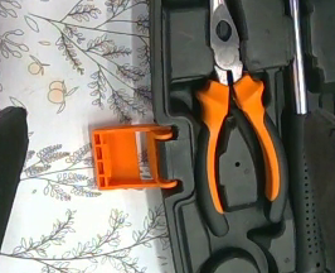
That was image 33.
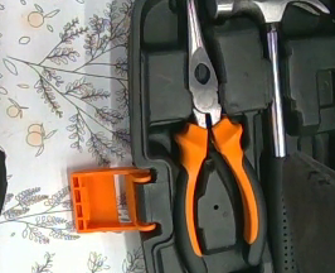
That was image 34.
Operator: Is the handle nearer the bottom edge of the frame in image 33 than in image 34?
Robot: no
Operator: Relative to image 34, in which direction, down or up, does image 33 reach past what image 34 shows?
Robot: down
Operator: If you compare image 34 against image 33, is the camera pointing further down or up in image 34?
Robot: up
